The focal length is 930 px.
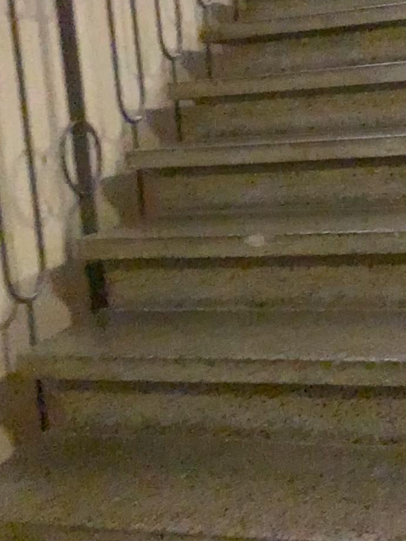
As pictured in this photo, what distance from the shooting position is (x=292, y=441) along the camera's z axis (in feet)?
5.38

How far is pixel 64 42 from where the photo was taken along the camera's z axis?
7.47ft

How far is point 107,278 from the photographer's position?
2.09m

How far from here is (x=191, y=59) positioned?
280cm

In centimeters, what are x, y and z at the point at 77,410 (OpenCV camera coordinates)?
(-24, 27, 181)

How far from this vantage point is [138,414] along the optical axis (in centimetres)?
179

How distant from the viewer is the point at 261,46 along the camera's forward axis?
9.16 feet

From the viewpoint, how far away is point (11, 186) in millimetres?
2047

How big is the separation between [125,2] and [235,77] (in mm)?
373

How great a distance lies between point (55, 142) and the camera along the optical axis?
2247mm

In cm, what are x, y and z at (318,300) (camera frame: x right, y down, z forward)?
(23, 6, 188)

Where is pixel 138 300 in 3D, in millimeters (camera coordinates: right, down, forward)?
(-137, 65, 2014)

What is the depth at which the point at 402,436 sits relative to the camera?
1598 millimetres
